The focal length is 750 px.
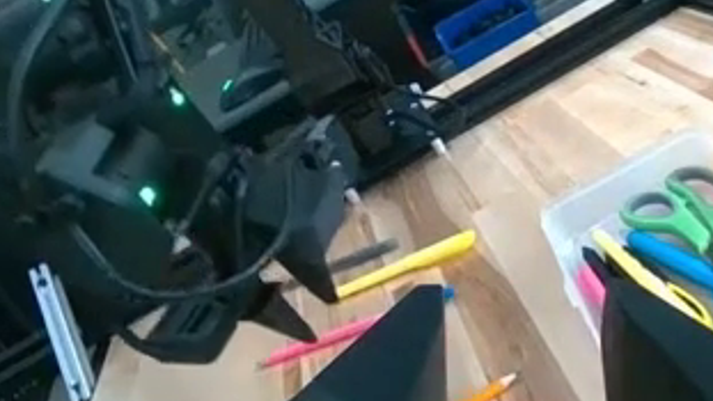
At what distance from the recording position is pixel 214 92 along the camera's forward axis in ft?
4.125

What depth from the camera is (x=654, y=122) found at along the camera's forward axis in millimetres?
601

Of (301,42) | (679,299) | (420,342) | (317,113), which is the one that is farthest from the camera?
(317,113)

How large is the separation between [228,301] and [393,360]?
38.6 centimetres

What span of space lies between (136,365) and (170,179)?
0.393 metres

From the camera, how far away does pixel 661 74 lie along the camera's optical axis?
2.173 ft

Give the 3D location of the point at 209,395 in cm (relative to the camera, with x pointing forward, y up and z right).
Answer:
(62.8, -15.9, -11.7)

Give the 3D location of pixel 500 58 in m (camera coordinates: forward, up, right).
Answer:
(0.893, 0.175, 0.179)

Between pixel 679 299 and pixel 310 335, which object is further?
pixel 310 335

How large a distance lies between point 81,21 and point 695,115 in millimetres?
454

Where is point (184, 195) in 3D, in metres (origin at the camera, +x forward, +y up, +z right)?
(0.434, 0.003, -0.095)

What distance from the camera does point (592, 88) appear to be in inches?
28.19

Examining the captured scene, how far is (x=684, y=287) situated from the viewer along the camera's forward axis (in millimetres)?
417

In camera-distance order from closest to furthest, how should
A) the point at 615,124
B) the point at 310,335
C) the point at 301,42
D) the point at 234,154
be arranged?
the point at 234,154 < the point at 310,335 < the point at 615,124 < the point at 301,42

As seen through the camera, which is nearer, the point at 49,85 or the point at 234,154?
the point at 49,85

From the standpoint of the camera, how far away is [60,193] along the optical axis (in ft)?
1.210

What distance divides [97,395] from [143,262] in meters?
0.405

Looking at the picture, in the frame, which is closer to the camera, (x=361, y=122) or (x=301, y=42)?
(x=301, y=42)

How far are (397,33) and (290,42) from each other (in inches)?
14.57

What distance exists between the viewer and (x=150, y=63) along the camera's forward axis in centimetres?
41.4

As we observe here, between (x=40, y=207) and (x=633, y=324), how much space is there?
0.340m

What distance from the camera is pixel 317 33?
2.346ft

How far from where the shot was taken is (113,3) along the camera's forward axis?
16.12 inches
